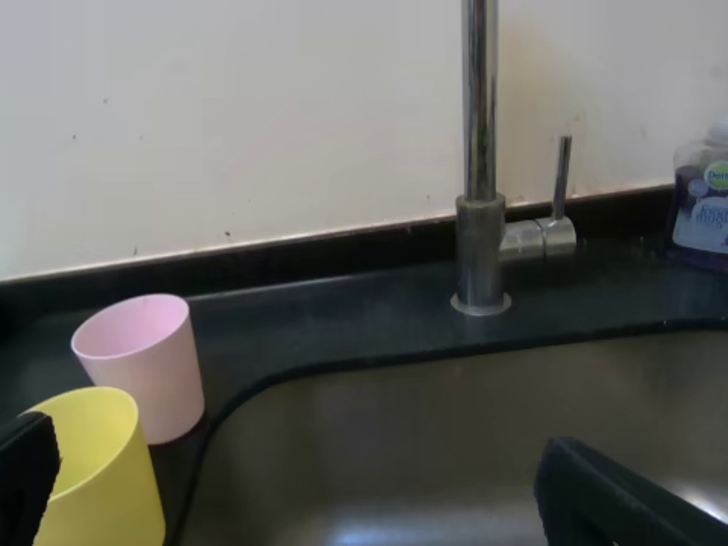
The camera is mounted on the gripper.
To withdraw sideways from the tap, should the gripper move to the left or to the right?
Left

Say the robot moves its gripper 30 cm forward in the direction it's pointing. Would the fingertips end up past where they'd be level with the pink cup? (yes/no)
Yes

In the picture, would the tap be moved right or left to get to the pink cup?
Left

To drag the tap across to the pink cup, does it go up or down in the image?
Down

